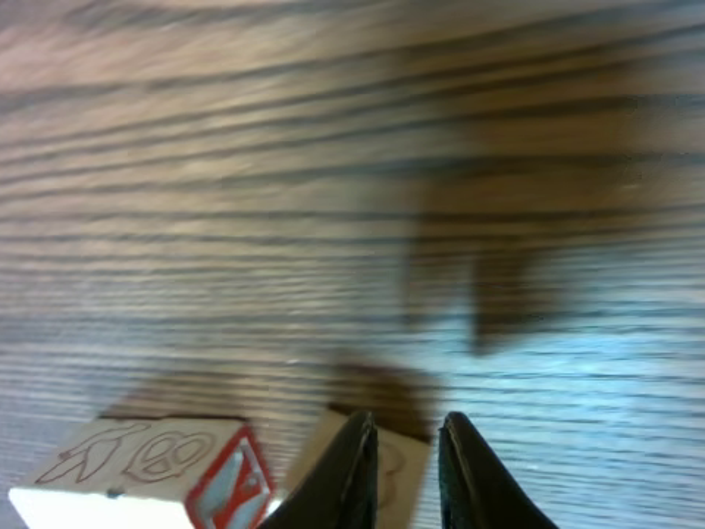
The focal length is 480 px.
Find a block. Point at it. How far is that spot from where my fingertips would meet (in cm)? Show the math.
Where the fingertips would meet: at (404, 437), depth ≈ 9.5 cm
Block: at (166, 472), depth ≈ 12.3 cm
Forward = object depth - fingertip depth = 12.3 - 9.5 = 2.8 cm
Right of the fingertips ≈ -6.2 cm
Down from the fingertips ≈ 2.0 cm
Distance = sqrt(forward^2 + right^2 + down^2) = sqrt(2.8^2 + (-6.2)^2 + 2.0^2) = 7.1 cm
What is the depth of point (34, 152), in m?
0.118
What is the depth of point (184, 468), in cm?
12.3
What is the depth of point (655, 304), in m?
0.094
